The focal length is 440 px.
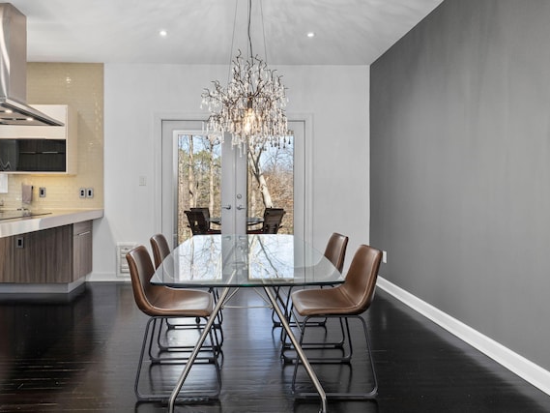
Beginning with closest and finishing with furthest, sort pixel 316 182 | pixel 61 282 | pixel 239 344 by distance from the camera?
1. pixel 239 344
2. pixel 61 282
3. pixel 316 182

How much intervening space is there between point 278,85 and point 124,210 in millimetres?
2975

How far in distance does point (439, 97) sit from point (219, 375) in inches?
117

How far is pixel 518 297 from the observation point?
113 inches

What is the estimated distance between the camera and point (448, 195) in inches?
149

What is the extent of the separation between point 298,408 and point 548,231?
5.69ft

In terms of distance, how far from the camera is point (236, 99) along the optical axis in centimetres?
360

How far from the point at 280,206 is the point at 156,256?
2886mm

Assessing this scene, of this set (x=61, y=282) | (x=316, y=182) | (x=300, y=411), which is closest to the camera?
(x=300, y=411)

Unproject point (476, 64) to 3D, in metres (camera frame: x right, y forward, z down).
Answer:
(1.50, 3.35, -1.06)

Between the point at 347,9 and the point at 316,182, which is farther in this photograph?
the point at 316,182

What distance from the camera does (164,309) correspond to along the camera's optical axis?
2424 millimetres

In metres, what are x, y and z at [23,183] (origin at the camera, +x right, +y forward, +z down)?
(-3.17, 5.50, -0.29)

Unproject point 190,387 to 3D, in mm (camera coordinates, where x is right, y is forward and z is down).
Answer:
(-488, 2552, 1047)

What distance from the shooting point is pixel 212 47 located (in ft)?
16.5

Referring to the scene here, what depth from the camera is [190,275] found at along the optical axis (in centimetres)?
223

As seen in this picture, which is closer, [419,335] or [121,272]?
[419,335]

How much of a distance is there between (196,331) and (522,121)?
2795 mm

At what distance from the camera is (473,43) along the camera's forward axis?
11.1 feet

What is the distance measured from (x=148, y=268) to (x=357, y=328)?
6.22 ft

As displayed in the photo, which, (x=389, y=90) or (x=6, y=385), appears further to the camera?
(x=389, y=90)

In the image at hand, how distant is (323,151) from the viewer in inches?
231

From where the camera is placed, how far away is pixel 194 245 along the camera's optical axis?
3.40 metres
